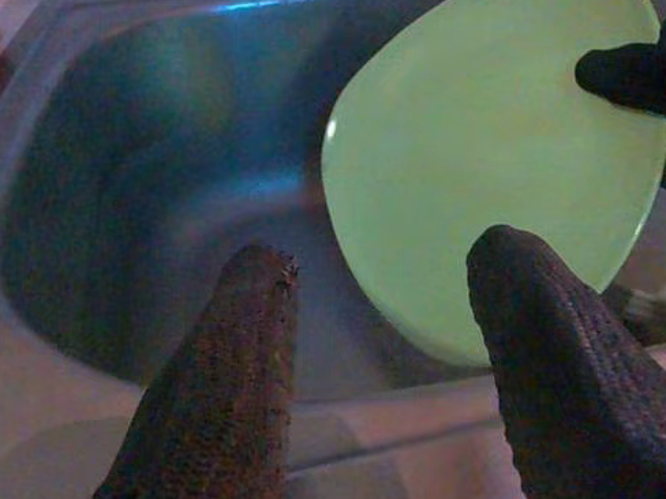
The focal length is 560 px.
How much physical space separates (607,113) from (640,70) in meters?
0.02

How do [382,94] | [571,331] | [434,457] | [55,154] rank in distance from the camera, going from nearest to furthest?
1. [571,331]
2. [434,457]
3. [55,154]
4. [382,94]

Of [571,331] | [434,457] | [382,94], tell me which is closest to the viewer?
[571,331]

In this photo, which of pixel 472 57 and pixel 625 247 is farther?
pixel 472 57

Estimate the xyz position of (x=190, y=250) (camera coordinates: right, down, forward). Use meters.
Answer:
(-0.108, 0.001, 0.421)

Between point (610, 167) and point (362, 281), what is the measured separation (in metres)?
0.14

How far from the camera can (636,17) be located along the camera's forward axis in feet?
0.78

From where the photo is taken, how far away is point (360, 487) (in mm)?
109

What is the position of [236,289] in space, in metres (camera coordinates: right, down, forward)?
(-0.014, 0.006, 0.081)

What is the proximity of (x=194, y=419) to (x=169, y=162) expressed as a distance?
36.5 cm

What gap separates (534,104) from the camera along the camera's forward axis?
273 millimetres

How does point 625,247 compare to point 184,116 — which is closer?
point 625,247

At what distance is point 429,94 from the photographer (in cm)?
31.5

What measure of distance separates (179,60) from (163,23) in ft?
0.09

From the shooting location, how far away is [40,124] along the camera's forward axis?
258 millimetres

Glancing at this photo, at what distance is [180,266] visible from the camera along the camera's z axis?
16.02 inches

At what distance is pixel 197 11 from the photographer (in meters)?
0.38

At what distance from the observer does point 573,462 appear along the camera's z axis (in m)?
0.06

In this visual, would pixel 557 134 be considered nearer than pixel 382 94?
Yes

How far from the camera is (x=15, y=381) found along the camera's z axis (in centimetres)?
13.5

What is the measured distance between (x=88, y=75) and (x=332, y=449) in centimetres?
29.2

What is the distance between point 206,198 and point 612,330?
39.9 centimetres

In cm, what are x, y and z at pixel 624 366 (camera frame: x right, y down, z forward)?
(3.4, 1.4, 6.4)
